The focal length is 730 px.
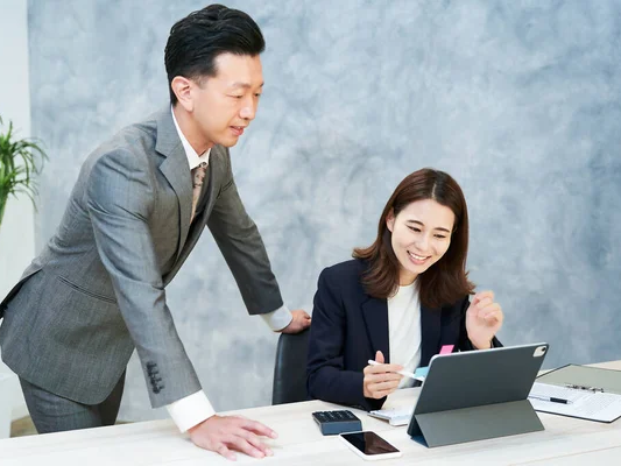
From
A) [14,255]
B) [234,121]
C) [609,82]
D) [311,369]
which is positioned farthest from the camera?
[14,255]

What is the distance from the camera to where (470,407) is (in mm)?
1583

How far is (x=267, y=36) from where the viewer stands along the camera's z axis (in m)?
3.62

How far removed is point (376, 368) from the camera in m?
1.62

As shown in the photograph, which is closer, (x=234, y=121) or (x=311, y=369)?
(x=234, y=121)

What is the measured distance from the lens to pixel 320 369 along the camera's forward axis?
6.19ft

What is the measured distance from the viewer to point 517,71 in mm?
3392

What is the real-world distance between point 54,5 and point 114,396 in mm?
2732

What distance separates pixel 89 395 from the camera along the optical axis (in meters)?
1.78

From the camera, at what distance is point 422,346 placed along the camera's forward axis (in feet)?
6.84

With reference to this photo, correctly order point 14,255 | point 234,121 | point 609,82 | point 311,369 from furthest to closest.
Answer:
1. point 14,255
2. point 609,82
3. point 311,369
4. point 234,121

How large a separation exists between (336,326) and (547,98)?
6.32ft

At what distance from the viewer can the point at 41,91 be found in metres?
4.03

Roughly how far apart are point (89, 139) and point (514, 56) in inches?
87.9

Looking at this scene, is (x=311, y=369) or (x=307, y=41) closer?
(x=311, y=369)

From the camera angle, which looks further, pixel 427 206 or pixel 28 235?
pixel 28 235

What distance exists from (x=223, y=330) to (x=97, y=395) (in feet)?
6.61

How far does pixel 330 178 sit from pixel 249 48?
2.00 meters

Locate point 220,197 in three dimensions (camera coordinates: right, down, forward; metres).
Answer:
(-0.25, -0.10, 2.06)

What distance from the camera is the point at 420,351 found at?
210 cm

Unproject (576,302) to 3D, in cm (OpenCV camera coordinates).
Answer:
(126, 33, 346)

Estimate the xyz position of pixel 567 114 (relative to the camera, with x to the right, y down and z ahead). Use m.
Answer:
(1.19, -0.55, 3.38)

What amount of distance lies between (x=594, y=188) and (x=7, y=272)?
3.05 metres
